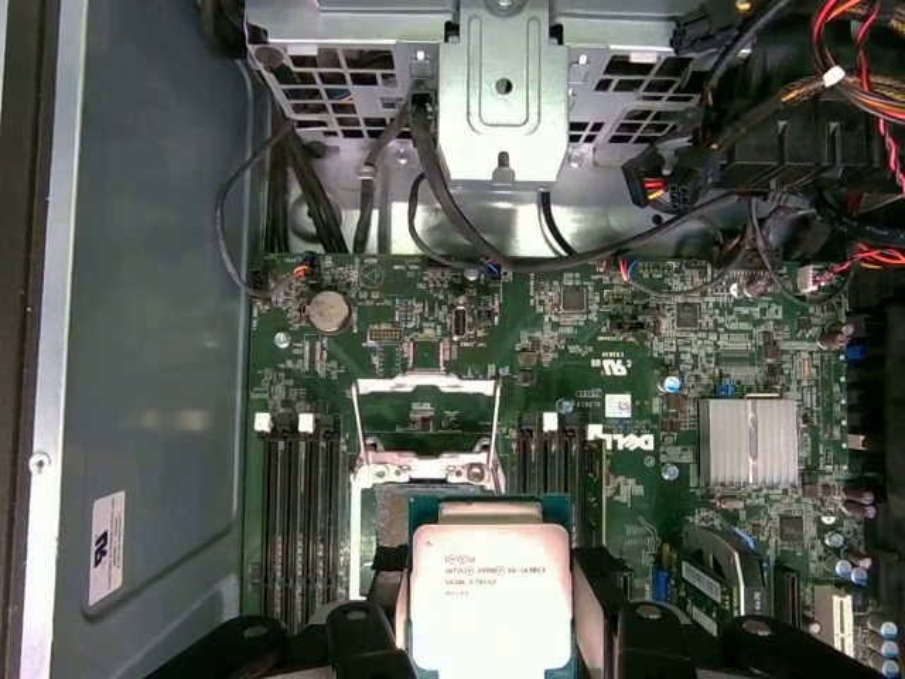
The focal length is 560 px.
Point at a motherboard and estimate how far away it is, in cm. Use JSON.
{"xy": [683, 416], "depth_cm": 27.9}
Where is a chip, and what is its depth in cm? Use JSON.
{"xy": [573, 293], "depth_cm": 28.3}
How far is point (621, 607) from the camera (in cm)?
11.2
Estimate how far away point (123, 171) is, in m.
0.159
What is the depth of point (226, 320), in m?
0.256
